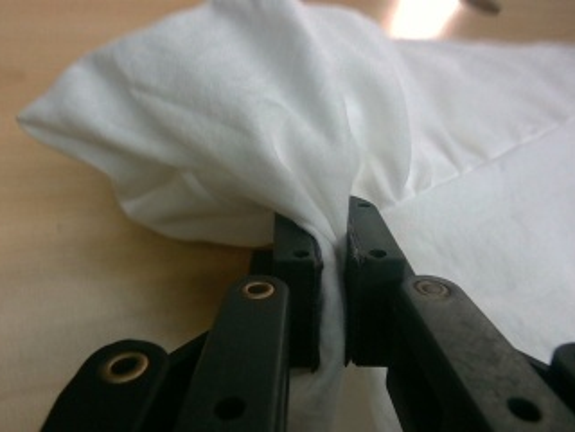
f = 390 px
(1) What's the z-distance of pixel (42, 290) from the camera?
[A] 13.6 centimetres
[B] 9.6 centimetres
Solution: [A]
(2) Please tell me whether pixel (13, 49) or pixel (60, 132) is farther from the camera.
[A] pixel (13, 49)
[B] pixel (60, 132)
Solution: [A]
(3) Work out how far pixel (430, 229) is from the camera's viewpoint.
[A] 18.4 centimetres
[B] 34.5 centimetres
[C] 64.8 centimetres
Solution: [A]
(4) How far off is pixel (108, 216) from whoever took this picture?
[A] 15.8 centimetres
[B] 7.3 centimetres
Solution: [A]
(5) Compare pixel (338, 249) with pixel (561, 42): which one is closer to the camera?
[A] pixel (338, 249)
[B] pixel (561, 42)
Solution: [A]
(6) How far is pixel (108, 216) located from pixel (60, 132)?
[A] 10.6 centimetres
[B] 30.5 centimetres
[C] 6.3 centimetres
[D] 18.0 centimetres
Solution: [C]
